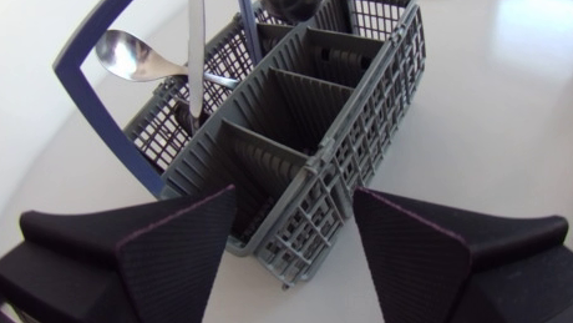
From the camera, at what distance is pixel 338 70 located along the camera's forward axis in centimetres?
21.0

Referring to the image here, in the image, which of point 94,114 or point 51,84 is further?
point 51,84

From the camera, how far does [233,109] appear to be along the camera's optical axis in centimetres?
17.4

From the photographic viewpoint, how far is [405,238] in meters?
0.07

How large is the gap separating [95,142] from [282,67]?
0.41 m

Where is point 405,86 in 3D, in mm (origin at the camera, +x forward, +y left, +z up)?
(197, -91, 55)

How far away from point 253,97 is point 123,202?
0.25 metres

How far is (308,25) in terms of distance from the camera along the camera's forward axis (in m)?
0.20

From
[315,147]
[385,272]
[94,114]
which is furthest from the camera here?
[315,147]

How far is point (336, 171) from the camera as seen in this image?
148mm

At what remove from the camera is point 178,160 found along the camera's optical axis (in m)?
0.15

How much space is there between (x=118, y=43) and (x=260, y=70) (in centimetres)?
11.5

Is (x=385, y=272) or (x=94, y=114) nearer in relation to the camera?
(x=385, y=272)

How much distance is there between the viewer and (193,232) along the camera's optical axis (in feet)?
0.24

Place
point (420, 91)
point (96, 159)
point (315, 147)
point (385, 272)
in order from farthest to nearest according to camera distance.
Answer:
1. point (96, 159)
2. point (420, 91)
3. point (315, 147)
4. point (385, 272)

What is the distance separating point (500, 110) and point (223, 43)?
28.2 cm

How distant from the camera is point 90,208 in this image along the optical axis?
33.4 cm

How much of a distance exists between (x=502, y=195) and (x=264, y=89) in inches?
8.50

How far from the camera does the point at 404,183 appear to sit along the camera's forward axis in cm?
22.9

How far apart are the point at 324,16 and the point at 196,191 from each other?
0.559 feet

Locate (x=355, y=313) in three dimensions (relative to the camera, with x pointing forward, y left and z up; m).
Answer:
(0.188, -0.050, -0.117)

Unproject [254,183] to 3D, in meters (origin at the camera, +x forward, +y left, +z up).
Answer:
(0.211, 0.024, -0.017)

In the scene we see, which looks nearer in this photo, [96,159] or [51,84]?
[96,159]
